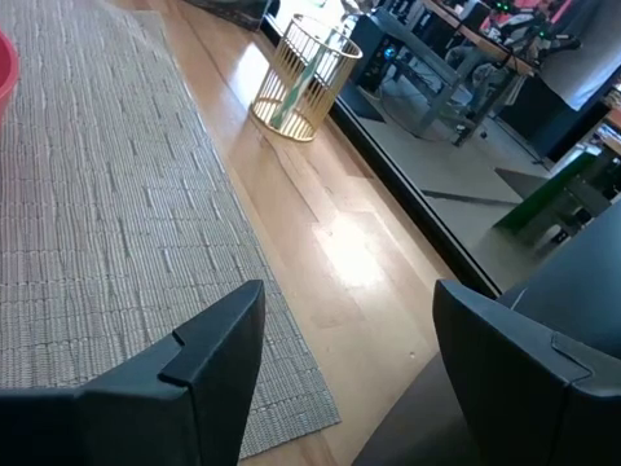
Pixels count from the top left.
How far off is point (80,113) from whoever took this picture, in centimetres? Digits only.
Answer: 30.7
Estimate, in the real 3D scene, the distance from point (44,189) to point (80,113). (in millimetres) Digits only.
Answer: 91
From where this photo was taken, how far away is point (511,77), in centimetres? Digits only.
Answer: 323.6
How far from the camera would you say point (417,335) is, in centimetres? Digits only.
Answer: 30.3
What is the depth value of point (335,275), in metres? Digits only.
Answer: 0.311
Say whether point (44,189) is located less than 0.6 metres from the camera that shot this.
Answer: Yep
